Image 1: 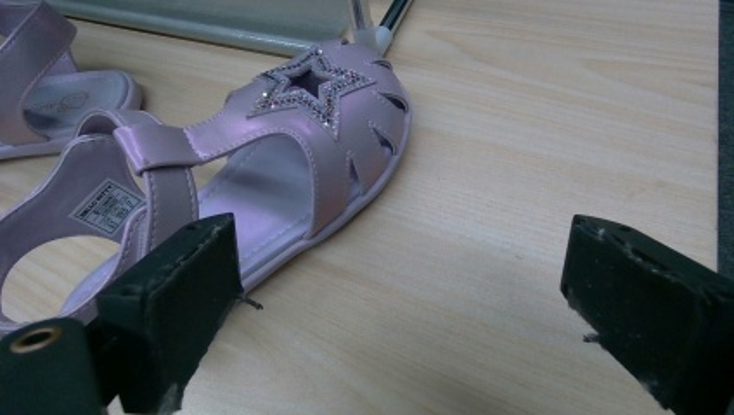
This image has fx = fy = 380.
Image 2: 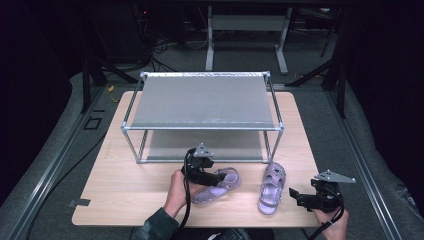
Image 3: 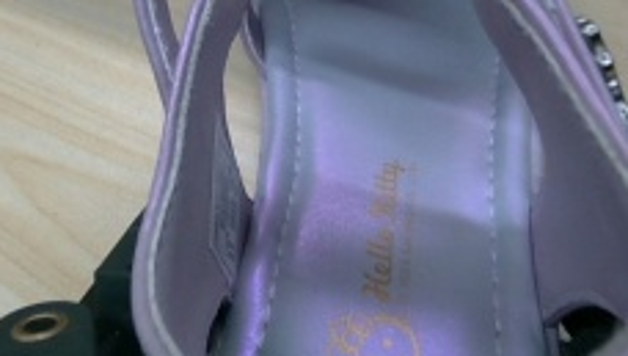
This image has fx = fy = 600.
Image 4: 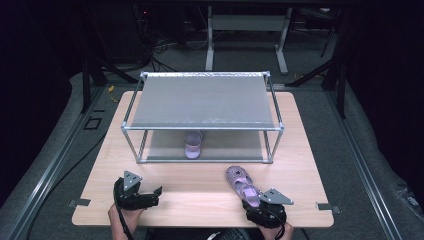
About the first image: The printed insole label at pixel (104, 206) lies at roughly 148mm from the camera.
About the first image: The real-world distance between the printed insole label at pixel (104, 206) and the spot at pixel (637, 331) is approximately 175mm.
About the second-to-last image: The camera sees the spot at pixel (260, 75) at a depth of 139mm.
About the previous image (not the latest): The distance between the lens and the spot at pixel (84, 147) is 141mm.
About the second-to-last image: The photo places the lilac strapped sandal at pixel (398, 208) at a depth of 102mm.
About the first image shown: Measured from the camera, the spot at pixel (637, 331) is 71mm away.
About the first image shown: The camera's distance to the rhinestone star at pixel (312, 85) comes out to 151mm.
